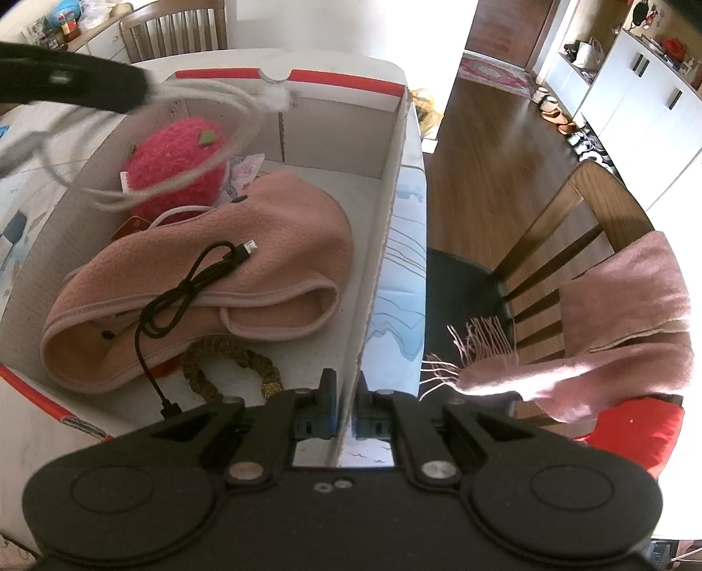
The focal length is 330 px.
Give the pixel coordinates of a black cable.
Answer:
(189, 282)

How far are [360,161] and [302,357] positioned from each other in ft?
0.59

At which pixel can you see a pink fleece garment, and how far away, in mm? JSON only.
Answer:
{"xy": [264, 247], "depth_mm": 191}

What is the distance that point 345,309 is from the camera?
0.24 meters

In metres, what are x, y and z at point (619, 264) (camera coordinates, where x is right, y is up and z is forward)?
(0.350, 0.045, 0.306)

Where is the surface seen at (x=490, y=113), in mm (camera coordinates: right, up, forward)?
(894, 1154, 1642)

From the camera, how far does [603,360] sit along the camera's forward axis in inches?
11.54

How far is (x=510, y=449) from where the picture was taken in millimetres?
60

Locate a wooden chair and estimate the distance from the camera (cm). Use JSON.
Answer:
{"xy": [571, 229], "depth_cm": 129.7}

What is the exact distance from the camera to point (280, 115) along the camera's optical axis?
24.4 centimetres

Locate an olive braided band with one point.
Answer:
(238, 356)

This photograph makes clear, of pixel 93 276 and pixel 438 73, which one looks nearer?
pixel 93 276

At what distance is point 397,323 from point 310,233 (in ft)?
0.30

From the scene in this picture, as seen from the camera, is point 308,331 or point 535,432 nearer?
point 535,432

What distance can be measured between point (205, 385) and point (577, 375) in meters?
0.41

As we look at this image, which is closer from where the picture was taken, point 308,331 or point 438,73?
point 308,331

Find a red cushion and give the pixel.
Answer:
(632, 431)

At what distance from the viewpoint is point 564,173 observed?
4.866 feet

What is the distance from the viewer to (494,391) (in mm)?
447

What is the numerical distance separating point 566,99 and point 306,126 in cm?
259.5

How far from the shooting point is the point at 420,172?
1.020 feet

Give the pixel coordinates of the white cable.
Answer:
[229, 97]

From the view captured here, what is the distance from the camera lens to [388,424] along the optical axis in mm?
90
